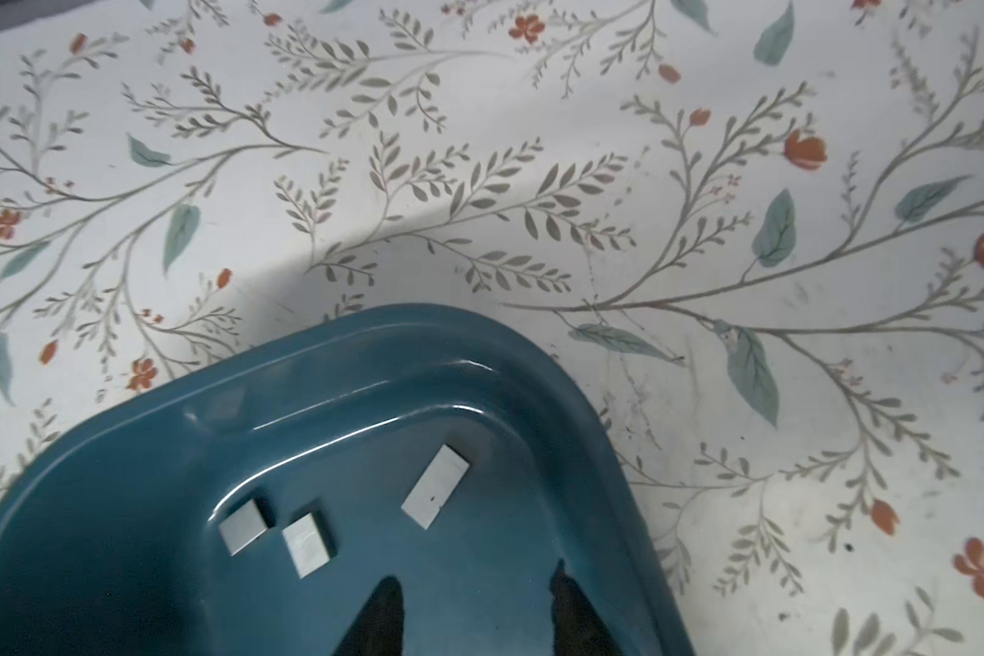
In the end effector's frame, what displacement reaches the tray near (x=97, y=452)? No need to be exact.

Left: 0.10 m; up: 0.02 m; forward: 0.03 m.

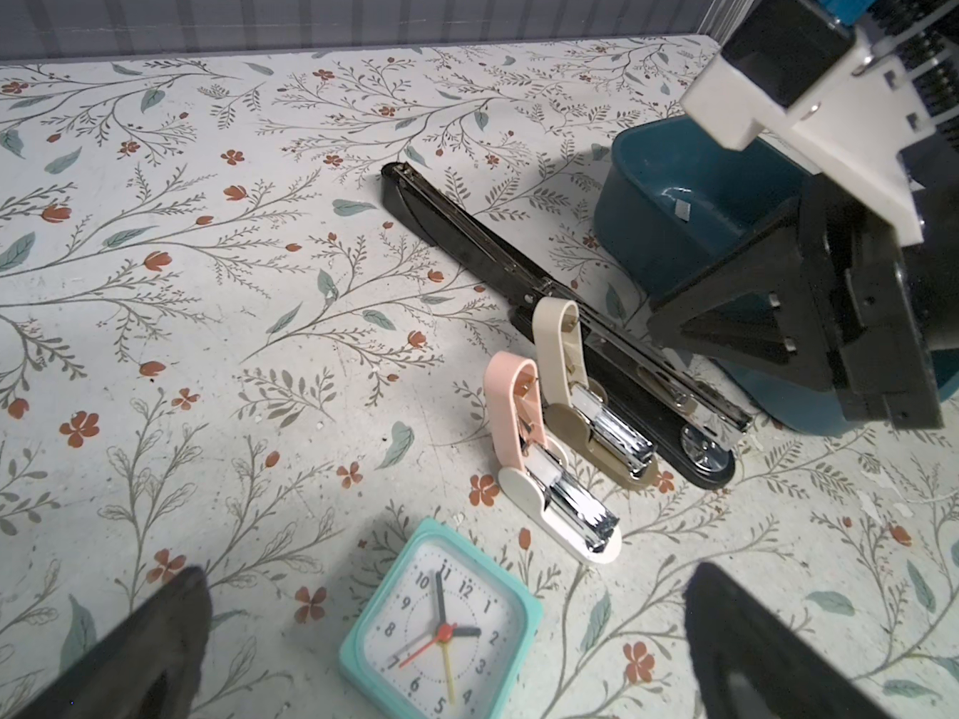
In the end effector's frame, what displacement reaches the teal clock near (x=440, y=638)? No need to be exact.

Left: 0.00 m; down: 0.10 m; forward: 0.05 m.

